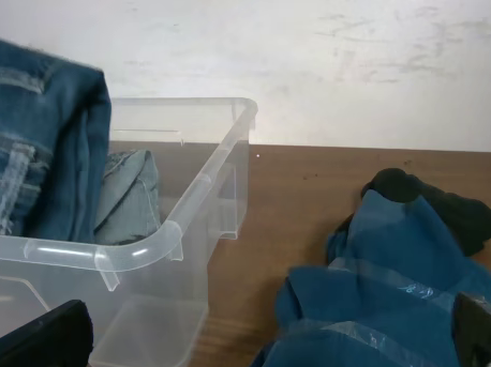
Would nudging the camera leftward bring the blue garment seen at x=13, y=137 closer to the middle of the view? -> Yes
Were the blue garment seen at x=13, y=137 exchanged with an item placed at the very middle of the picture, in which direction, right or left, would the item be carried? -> Left
